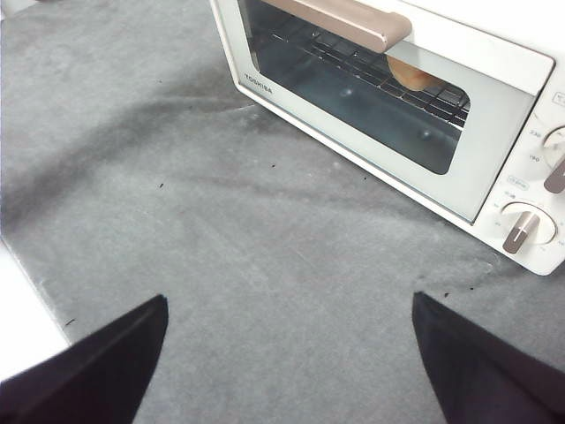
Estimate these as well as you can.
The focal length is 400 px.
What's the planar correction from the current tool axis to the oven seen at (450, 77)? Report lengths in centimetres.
Approximately 9.8 cm right and 6.0 cm up.
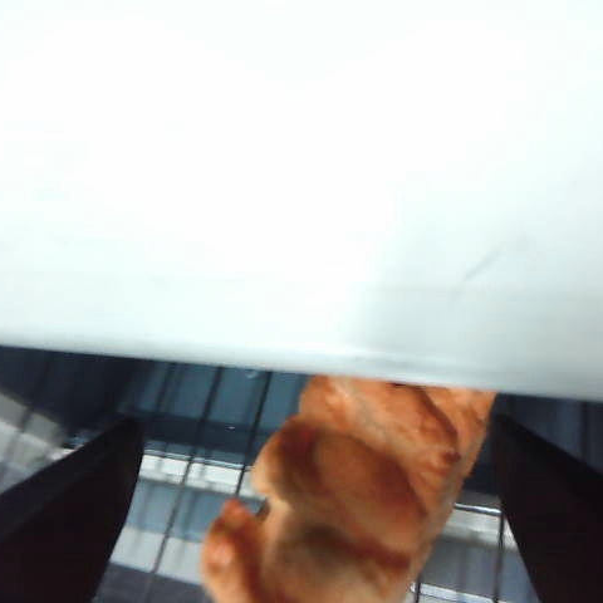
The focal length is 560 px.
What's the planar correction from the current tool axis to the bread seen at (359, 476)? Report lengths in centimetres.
Approximately 1.1 cm right and 2.6 cm down.
